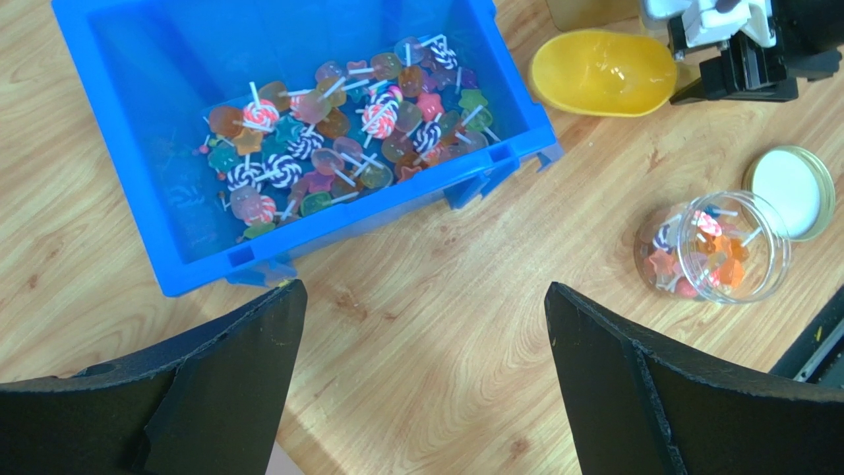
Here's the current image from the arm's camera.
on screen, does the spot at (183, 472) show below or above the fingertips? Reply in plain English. The spot at (183, 472) appears below the fingertips in the image.
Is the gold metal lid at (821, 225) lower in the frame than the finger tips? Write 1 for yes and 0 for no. 0.
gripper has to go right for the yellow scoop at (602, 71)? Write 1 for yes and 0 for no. 1
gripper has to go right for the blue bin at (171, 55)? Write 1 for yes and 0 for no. 0
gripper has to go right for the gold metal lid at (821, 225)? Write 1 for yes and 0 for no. 1
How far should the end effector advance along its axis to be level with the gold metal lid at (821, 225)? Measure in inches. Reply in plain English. The gripper's remaining advance to be level with the gold metal lid at (821, 225) is 7.1 inches.
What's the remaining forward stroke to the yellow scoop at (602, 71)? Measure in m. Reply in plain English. In the pointing direction, the distance still to close between the jaws and the yellow scoop at (602, 71) is 0.237 metres.
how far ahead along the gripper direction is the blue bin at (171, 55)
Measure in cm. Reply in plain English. Only counting the approach direction, the blue bin at (171, 55) is forward of the fingertip plane by 15.8 centimetres.
